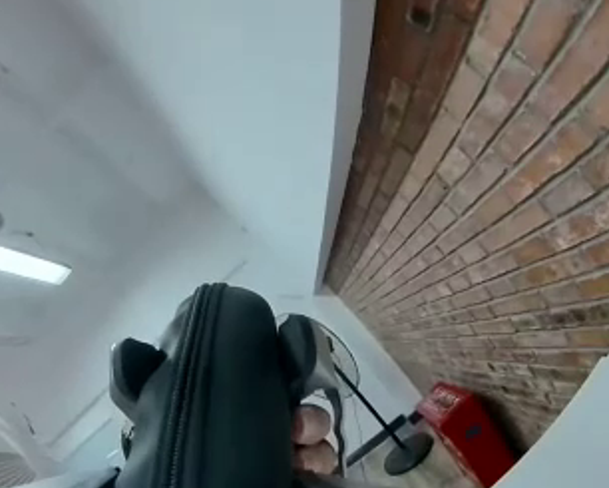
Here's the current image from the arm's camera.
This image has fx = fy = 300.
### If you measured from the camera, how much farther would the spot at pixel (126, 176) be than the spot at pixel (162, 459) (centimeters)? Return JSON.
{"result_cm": 232}

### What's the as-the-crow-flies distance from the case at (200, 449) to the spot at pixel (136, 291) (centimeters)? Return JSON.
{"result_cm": 334}

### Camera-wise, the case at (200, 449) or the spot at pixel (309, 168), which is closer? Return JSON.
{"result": "case at (200, 449)"}

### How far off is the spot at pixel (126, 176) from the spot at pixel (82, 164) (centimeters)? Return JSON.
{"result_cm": 46}

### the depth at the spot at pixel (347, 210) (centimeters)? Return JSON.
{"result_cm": 132}

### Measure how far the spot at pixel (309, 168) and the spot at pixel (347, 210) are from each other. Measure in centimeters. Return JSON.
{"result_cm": 43}

